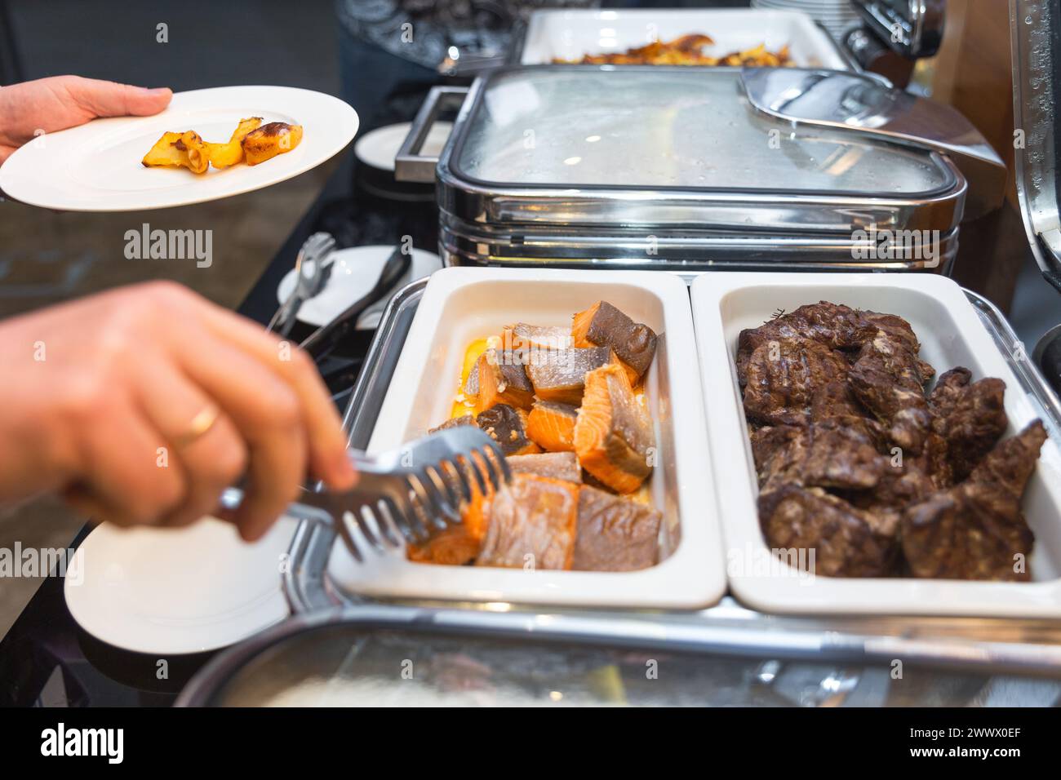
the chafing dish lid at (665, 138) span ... 51.2 cm
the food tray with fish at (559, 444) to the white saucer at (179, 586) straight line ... 31.4 cm
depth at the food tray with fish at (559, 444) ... 85.9 cm
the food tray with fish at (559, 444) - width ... 27.2 cm
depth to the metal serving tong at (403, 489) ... 66.4 cm
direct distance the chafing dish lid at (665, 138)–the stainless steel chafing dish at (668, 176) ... 10.0 cm
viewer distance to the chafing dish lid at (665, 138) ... 112.3 cm
